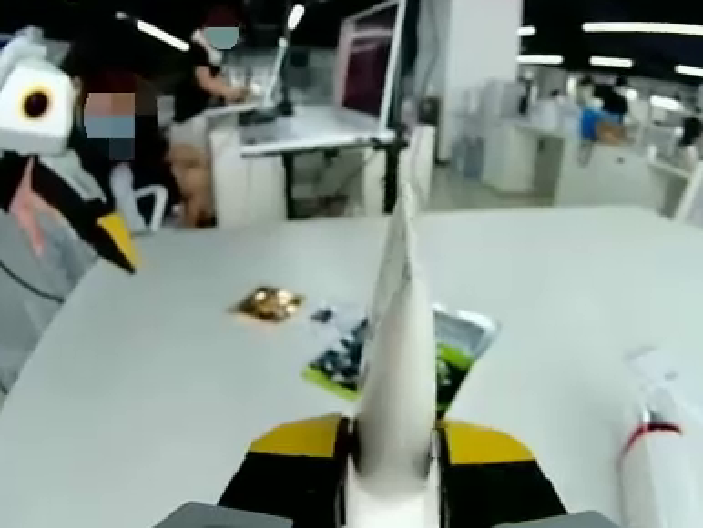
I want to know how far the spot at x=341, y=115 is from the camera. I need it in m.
0.81

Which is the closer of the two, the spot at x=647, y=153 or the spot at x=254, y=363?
spot at x=254, y=363

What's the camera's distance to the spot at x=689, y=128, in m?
2.86

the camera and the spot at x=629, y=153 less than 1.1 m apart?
No

